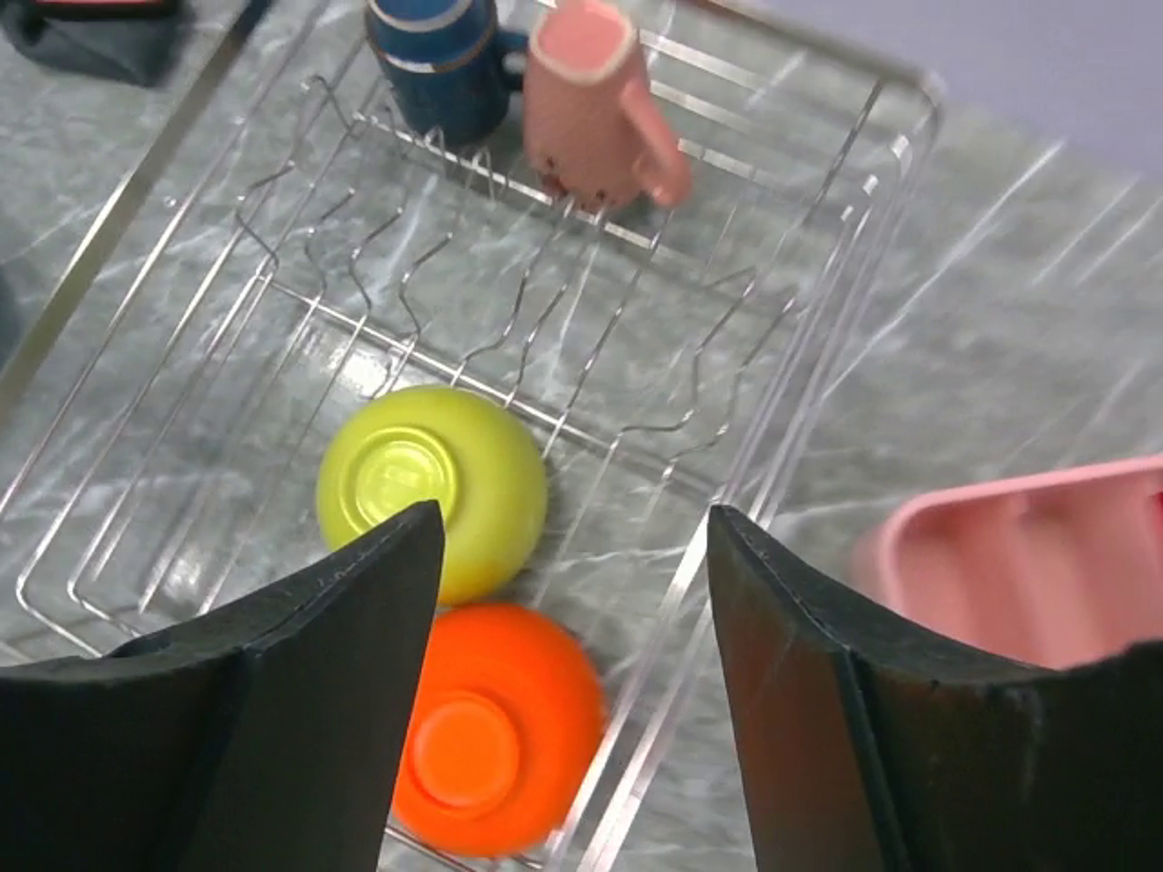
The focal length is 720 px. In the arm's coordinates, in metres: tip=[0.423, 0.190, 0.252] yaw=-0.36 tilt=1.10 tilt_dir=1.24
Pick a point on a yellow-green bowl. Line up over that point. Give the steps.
Yellow-green bowl: at (446, 445)
Going straight down, the gripper lands at: (612, 564)
Offset right in the picture ≈ -0.068 m
Offset up in the picture ≈ 0.047 m
Picture right, in the arm's axes = (cos(yaw), sin(yaw)) = (cos(-0.36), sin(-0.36)) = (0.936, -0.352)
Picture up, in the arm's axes = (-sin(yaw), cos(yaw)) = (0.352, 0.936)
Move = offset right * picture right + offset up * picture up = -0.068 * (0.936, -0.352) + 0.047 * (0.352, 0.936) = (-0.047, 0.068) m
Target = tip + move = (0.423, 0.190) + (-0.047, 0.068) = (0.376, 0.258) m
Distance to move = sqrt((-0.047)^2 + 0.068^2) = 0.083 m
Lined up to begin with (within 0.02 m)? 0.083 >= 0.02, so no
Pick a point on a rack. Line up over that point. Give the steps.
Rack: at (337, 262)
Going straight down, the gripper lands at: (612, 564)
Offset right in the picture ≈ -0.161 m
Offset up in the picture ≈ 0.173 m
Picture right, in the arm's axes = (cos(yaw), sin(yaw)) = (cos(-0.36), sin(-0.36)) = (0.936, -0.352)
Picture up, in the arm's axes = (-sin(yaw), cos(yaw)) = (0.352, 0.936)
Move = offset right * picture right + offset up * picture up = -0.161 * (0.936, -0.352) + 0.173 * (0.352, 0.936) = (-0.090, 0.219) m
Target = tip + move = (0.423, 0.190) + (-0.090, 0.219) = (0.333, 0.409) m
Distance to move = sqrt((-0.090)^2 + 0.219^2) = 0.237 m
Lined up to begin with (within 0.02 m)? 0.237 >= 0.02, so no
